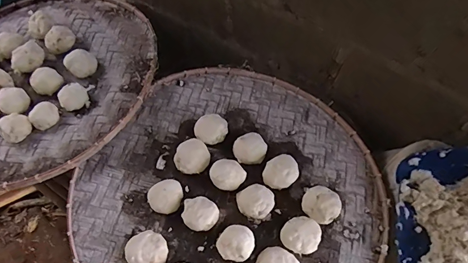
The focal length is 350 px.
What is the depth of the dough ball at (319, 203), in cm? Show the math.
Edges: (301, 204), (342, 204)
Real size ≈ 9.3 cm
Size in the image = 342 - 301 = 41 px
Depth = focal length × real size / size in the image = 350 × 9.3 / 41 = 79.4 cm
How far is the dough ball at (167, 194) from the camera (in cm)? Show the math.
Edges: (146, 196), (183, 196)
Real size ≈ 8.5 cm
Size in the image = 183 - 146 = 37 px
Depth = focal length × real size / size in the image = 350 × 8.5 / 37 = 80.4 cm
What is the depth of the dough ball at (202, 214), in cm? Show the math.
Edges: (180, 215), (219, 215)
Real size ≈ 8.6 cm
Size in the image = 219 - 180 = 39 px
Depth = focal length × real size / size in the image = 350 × 8.6 / 39 = 77.2 cm
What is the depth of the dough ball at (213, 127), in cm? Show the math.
Edges: (193, 129), (228, 129)
Real size ≈ 8.9 cm
Size in the image = 228 - 193 = 35 px
Depth = focal length × real size / size in the image = 350 × 8.9 / 35 = 89.0 cm
